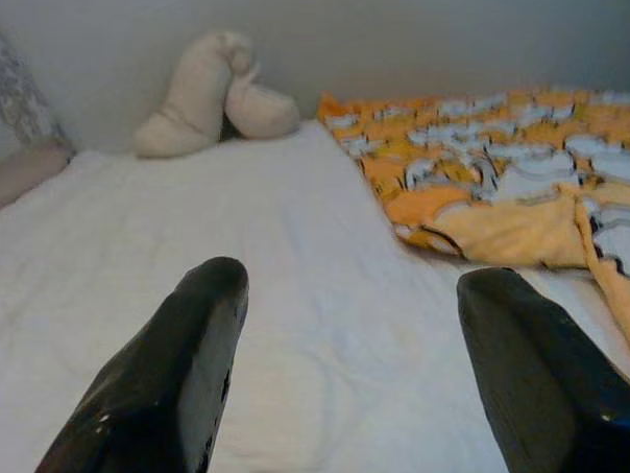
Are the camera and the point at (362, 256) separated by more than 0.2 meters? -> Yep
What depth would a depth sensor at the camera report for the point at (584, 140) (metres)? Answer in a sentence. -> The camera is separated from the point at (584, 140) by 0.801 meters.
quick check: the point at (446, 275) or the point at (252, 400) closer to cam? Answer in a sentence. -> When the point at (446, 275) and the point at (252, 400) are compared by distance to the camera, the closer is the point at (252, 400).
